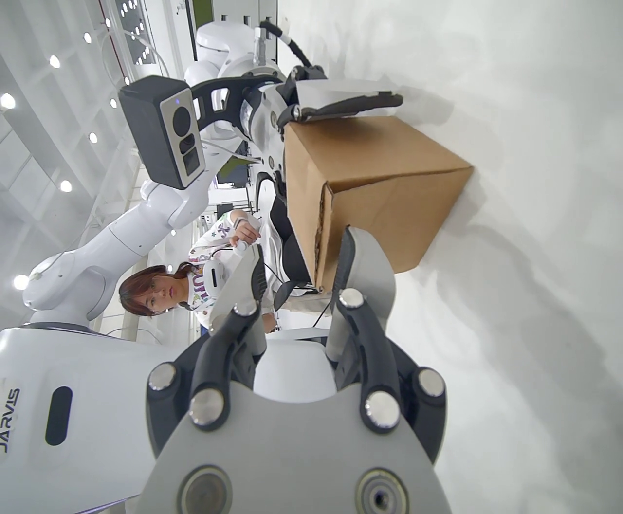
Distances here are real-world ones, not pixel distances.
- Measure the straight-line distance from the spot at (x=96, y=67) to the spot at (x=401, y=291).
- The segment joining the spot at (x=96, y=67) and the spot at (x=401, y=291) has a length of 702.2cm.
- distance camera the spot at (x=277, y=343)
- In this image, the depth of the spot at (x=277, y=343) is roughly 47.8cm.
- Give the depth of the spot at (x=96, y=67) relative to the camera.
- The camera's distance to the spot at (x=96, y=67) comes out to 428.2cm.
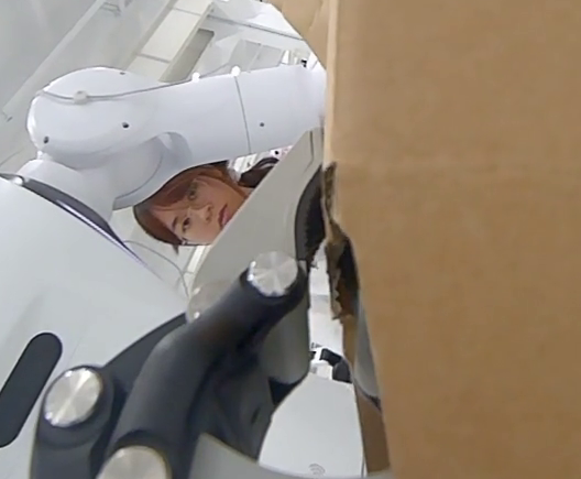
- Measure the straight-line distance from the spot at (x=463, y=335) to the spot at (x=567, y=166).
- The segment joining the spot at (x=463, y=335) and the spot at (x=567, y=166) has a length of 2.8cm.
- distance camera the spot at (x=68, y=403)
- In this image, the depth of the spot at (x=68, y=403) is roughly 8.0cm.
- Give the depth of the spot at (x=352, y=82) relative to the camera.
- The camera's distance to the spot at (x=352, y=82) comes out to 7.5cm.
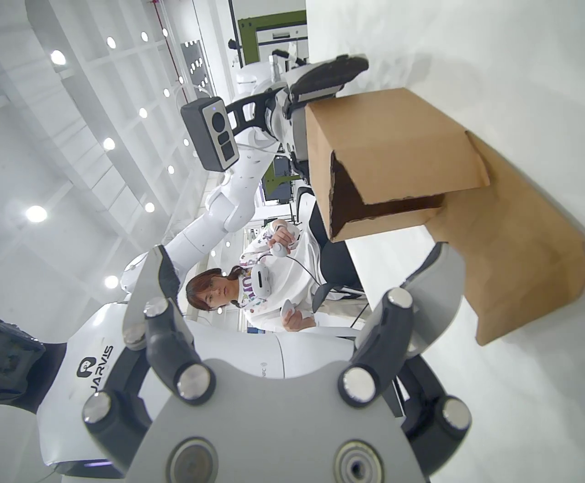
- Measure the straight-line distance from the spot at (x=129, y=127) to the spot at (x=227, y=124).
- The segment joining the spot at (x=129, y=127) and the spot at (x=227, y=124) has a length of 561.7cm.
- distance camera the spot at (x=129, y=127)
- In this image, the depth of the spot at (x=129, y=127) is roughly 433.1cm.
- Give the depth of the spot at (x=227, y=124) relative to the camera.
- The camera's distance to the spot at (x=227, y=124) comes out to 21.4cm.
